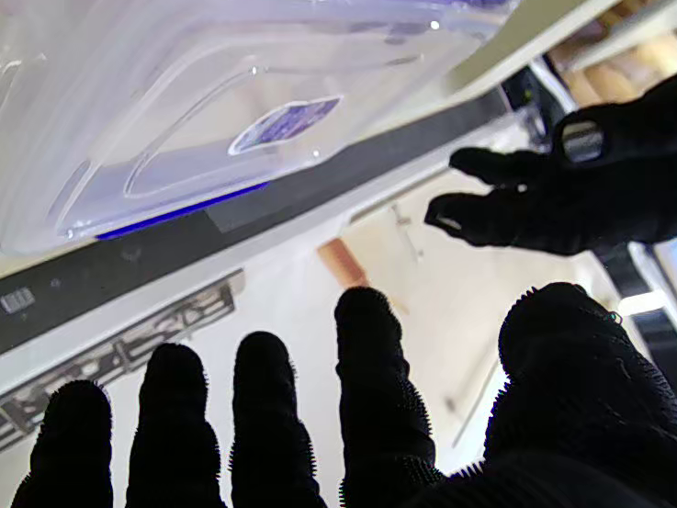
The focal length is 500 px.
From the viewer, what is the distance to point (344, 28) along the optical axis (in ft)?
0.465

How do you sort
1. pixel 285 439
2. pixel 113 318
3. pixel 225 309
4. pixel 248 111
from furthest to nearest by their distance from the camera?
pixel 225 309 → pixel 113 318 → pixel 248 111 → pixel 285 439

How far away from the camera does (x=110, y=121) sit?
0.121 meters

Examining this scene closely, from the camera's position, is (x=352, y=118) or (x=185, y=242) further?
(x=185, y=242)

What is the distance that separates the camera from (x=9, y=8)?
97mm

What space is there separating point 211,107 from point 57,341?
16.49 inches

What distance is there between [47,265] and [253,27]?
0.467 meters

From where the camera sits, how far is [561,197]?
9.39 inches

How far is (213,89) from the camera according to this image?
0.438 feet

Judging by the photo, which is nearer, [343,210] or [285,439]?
[285,439]

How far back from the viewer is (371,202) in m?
0.781

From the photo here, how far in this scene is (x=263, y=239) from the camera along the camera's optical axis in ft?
2.136

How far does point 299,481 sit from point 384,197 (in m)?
0.705

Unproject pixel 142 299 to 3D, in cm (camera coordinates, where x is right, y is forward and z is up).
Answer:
(-21.3, 53.3, -4.9)

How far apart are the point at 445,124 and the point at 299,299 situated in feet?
1.586

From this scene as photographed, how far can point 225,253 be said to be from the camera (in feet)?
2.004

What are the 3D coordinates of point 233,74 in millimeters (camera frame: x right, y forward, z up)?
(-28, 132, 47)

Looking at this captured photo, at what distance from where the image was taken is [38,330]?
0.461 metres

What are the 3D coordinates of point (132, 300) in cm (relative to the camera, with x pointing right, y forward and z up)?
(-22.2, 52.7, -5.1)

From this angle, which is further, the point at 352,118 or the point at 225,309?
the point at 225,309

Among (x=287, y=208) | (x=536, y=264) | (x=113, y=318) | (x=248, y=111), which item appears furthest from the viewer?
(x=536, y=264)

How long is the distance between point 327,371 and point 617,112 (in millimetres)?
492

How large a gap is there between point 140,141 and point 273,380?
0.253 ft
